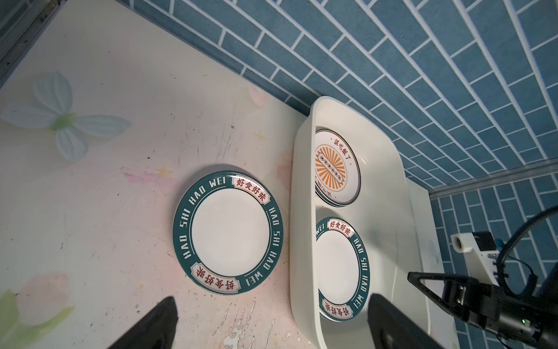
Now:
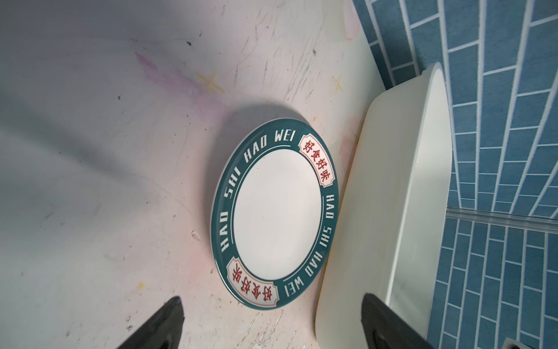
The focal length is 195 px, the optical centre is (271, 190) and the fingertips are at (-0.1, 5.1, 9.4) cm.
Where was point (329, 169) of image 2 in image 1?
[263, 191]
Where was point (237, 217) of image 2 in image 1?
[194, 238]
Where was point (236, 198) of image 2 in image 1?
[191, 226]
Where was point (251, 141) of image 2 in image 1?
[192, 192]
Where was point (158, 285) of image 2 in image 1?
[152, 286]
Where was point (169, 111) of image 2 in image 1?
[143, 192]
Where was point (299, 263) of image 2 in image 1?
[258, 262]
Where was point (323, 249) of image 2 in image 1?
[276, 248]
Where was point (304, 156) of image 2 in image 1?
[240, 189]
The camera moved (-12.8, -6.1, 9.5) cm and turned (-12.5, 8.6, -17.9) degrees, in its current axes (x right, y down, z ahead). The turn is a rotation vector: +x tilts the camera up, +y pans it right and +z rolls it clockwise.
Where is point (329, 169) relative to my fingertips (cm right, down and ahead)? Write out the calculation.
Same point in image 1: (263, 191)
Lens distortion: small
Corrected for the turn = (263, 191) rotated by (12.5, -8.6, 17.9) degrees = (240, 141)
Disparity in x = 240 − 329 = -89 px
Pixels from centre = 240 − 271 = -31 px
Depth = (focal length × move right − pixels from centre × move ahead) ÷ disparity = (195 × (-12.8) − (-31) × 9.5) ÷ (-89) = (-2496 − (-294.5)) ÷ (-89) = -2201.5 ÷ (-89) = 24.7 cm
Right of the camera ≈ 7.3 cm
Down from the camera ≈ -2.4 cm
Offset = (right, down, depth) − fingertips = (7.3, -2.4, 24.7) − (-0.1, 5.1, 9.4) = (7.4, -7.5, 15.3) cm
Between the fingers? no
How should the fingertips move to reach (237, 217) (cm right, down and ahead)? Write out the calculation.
Same point in image 1: (194, 238)
Lens distortion: small
Corrected for the turn = (194, 238) rotated by (12.5, -8.6, 17.9) degrees = (154, 165)
Disparity in x = 154 − 237 = -83 px
Pixels from centre = 154 − 271 = -117 px
Depth = (focal length × move right − pixels from centre × move ahead) ÷ disparity = (195 × (-12.8) − (-117) × 9.5) ÷ (-83) = (-2496 − (-1111.5)) ÷ (-83) = -1384.5 ÷ (-83) = 16.7 cm
Right of the camera = (x − centre x) × depth ÷ focal length = (237 − 271) × 16.7 ÷ 195 = -2.9 cm
Down from the camera = (y − centre y) × depth ÷ focal length = (217 − 190) × 16.7 ÷ 195 = 2.3 cm
Offset = (right, down, depth) − fingertips = (-2.9, 2.3, 16.7) − (-0.1, 5.1, 9.4) = (-2.8, -2.8, 7.3) cm
Between the fingers? no
